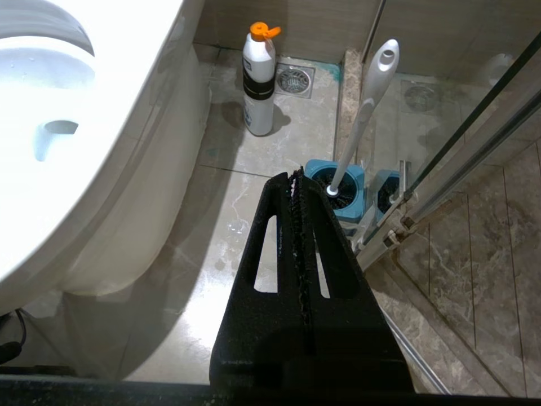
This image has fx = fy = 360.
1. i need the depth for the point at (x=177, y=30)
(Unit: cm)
43.8 centimeters
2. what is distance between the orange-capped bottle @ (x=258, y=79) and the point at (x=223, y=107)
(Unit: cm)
21.7 centimeters
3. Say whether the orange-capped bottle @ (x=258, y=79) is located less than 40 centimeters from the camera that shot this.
Nope
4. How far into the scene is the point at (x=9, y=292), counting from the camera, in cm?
32.7 centimeters
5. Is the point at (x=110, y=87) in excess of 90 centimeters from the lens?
Nope
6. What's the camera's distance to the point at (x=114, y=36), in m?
0.406 meters
